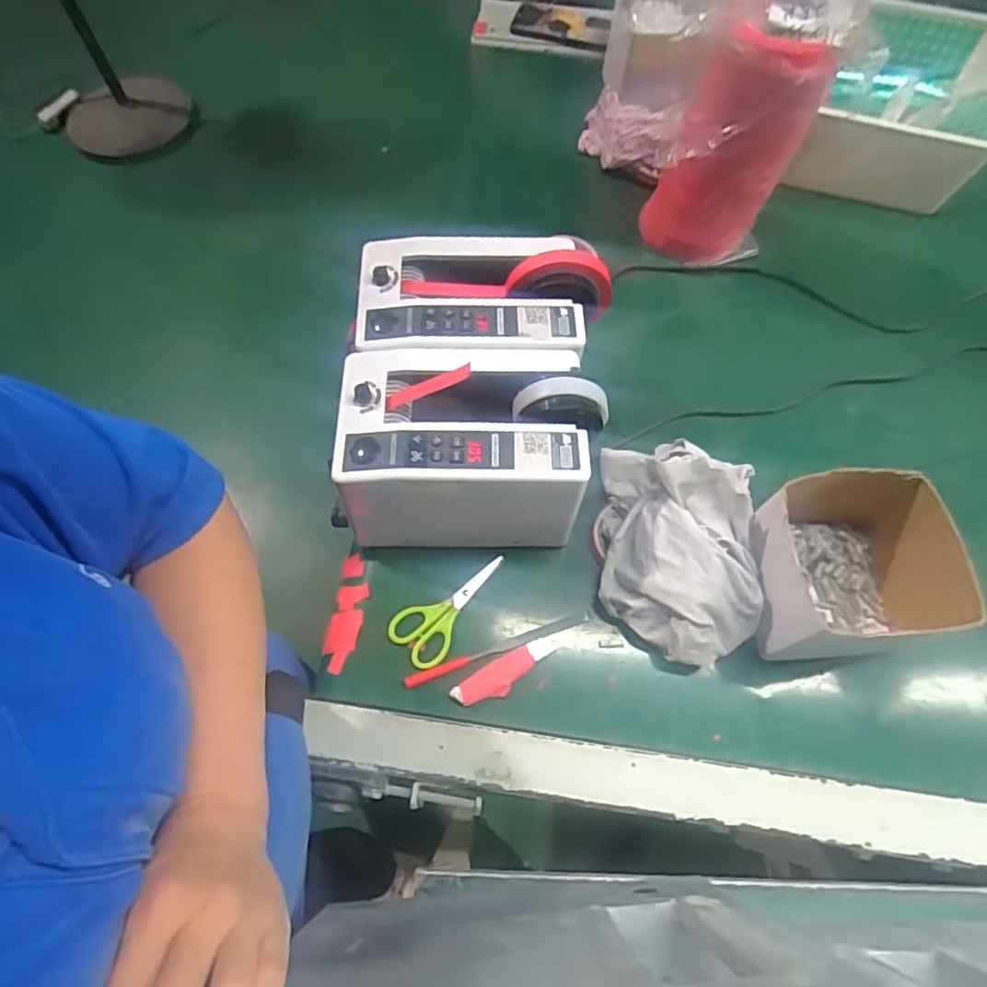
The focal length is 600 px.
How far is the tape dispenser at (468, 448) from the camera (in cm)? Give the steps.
Edge pixels: (336, 421), (607, 421)
True size across the line of sight: about 25.2 cm
Size in the image = 607 - 336 = 271 px
Distance from the camera = focal length * true size / size in the image = 600 * 25.2 / 271 = 55.8 cm
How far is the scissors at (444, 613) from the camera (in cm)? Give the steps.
Edge pixels: (387, 627), (502, 563)
True size across the line of sight: about 12.5 cm
Size in the image = sqrt((502 - 387)^2 + (627 - 563)^2) = 132 px
Distance from the camera = focal length * true size / size in the image = 600 * 12.5 / 132 = 56.8 cm
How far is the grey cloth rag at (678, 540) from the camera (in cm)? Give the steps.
Edge pixels: (678, 440), (678, 664)
True size across the line of sight: about 20.8 cm
Size in the image = 664 - 440 = 224 px
Distance from the camera = focal length * true size / size in the image = 600 * 20.8 / 224 = 55.7 cm
